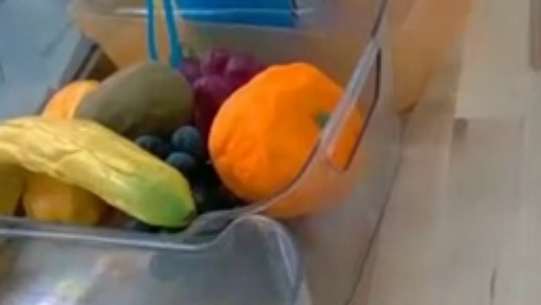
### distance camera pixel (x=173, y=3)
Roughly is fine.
Estimated at 0.46 m.

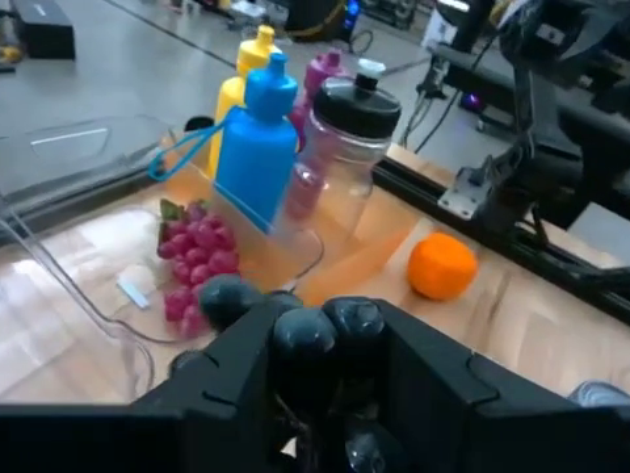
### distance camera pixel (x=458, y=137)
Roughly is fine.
Estimated at 3.30 m.

